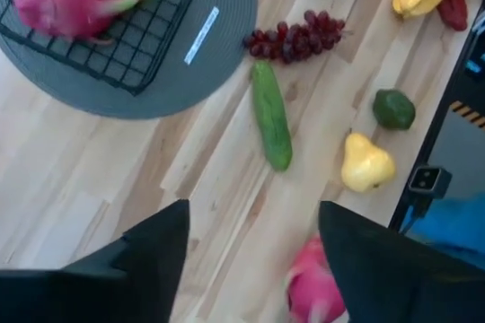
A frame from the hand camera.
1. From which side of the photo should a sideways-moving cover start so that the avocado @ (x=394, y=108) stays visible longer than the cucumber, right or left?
left
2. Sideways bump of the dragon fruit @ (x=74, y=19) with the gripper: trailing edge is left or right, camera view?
right
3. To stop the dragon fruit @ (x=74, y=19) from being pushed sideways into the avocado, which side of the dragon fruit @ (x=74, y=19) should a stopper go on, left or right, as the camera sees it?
right
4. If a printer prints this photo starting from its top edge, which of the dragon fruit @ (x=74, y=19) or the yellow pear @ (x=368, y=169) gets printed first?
the dragon fruit
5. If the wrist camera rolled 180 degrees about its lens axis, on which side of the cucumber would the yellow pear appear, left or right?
left
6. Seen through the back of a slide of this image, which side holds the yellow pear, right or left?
left
